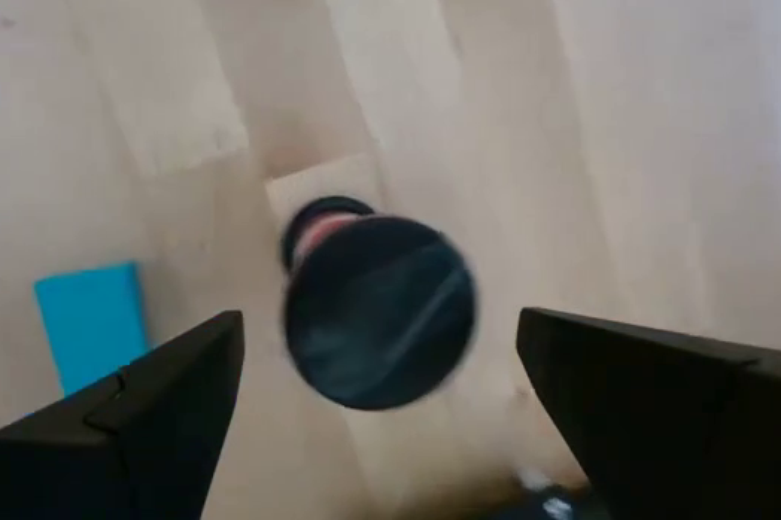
Prompt: Is the teal block at column 91, row 325 out of reach for the gripper fingertips if they can only go 2.3 inches in a straight line?
Response: yes

Prompt: left or right: which way does the black cap at column 377, row 312 go to reach the teal block at column 91, row 325?
Response: left

Prompt: If a person carried the teal block at column 91, row 325 to the black cap at column 377, row 312, would they be moving it farther from the camera or closer to the camera?
Response: closer

